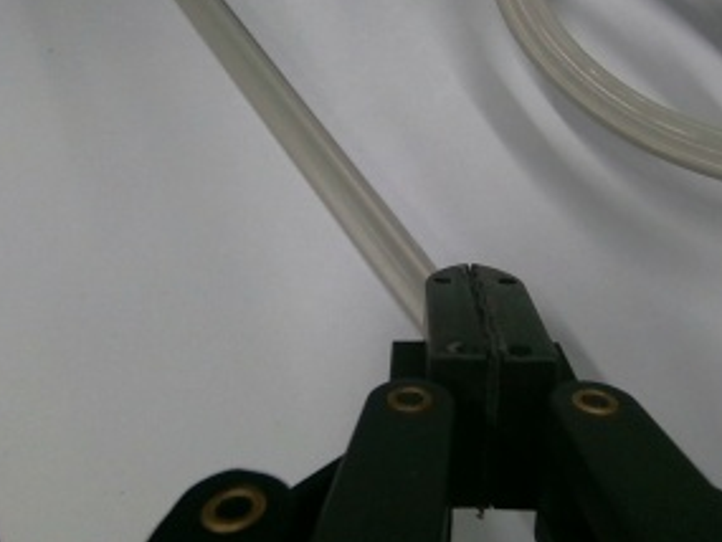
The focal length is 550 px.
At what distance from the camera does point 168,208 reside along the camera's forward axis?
144 mm

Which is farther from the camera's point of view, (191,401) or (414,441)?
(191,401)

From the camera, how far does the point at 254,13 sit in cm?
15.9

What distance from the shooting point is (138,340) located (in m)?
0.13

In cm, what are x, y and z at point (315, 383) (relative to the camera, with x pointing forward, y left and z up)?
(12.1, 1.0, -2.5)

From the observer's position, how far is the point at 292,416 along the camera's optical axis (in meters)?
0.12

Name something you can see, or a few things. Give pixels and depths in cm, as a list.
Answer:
- bar (310, 143): 14.1 cm

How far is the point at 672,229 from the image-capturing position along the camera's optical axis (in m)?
0.11

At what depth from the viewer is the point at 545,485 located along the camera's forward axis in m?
0.07

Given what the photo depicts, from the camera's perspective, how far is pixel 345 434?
0.368 feet

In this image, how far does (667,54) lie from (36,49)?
0.18m

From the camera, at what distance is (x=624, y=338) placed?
0.11 meters

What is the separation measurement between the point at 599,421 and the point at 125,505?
101mm

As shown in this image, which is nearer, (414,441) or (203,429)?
(414,441)

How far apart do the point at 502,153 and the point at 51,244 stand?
0.12m

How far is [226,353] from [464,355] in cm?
7.1

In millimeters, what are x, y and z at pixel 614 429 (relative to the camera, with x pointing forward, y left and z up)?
(59, -28, -18)

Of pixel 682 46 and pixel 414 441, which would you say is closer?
pixel 414 441
